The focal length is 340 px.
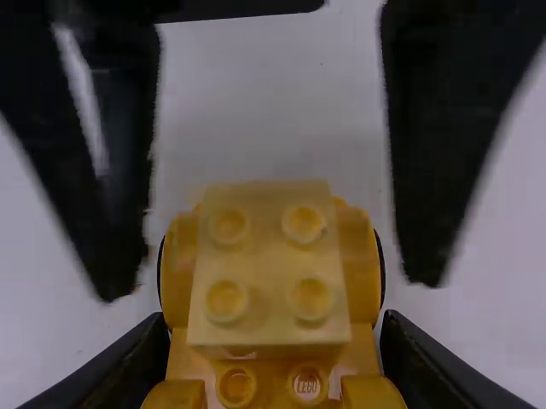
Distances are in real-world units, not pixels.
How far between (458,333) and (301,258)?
67mm

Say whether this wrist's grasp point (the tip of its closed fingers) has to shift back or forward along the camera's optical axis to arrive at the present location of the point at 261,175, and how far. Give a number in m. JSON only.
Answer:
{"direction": "forward", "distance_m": 0.049}

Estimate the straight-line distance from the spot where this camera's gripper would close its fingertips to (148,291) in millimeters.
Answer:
48

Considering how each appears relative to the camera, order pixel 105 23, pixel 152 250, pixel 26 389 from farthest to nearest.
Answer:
pixel 152 250 > pixel 26 389 > pixel 105 23

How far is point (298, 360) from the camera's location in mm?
76

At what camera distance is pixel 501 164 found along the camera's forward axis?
14.6 centimetres

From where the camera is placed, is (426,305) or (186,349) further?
(426,305)

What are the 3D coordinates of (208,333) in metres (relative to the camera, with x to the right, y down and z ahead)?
(-0.013, 0.025, 0.067)

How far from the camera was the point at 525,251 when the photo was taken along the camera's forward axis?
0.122 meters

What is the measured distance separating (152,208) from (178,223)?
0.050 metres

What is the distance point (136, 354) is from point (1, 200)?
0.109 m

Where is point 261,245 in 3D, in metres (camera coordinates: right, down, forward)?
(-0.003, 0.008, 0.076)

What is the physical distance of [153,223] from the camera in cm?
13.0

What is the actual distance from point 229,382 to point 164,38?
0.678 feet

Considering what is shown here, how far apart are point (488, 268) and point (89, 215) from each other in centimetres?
12.6

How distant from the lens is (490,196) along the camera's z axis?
0.447 feet

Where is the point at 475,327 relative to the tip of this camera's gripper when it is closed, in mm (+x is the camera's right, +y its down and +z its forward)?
(64, 3, 11)

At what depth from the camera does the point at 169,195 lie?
0.138 m

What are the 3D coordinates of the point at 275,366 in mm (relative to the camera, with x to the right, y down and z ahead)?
(0, 36, 76)

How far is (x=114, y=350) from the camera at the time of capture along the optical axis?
0.070 m

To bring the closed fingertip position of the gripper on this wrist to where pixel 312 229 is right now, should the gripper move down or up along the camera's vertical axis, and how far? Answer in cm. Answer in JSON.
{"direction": "up", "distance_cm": 3.0}

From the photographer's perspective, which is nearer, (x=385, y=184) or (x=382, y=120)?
(x=385, y=184)

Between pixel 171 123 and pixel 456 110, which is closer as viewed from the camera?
pixel 456 110

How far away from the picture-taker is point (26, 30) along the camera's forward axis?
0.051m

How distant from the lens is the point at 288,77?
184 mm

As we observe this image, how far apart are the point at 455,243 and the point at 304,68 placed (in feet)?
0.505

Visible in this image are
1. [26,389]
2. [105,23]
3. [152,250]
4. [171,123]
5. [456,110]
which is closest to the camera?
[456,110]
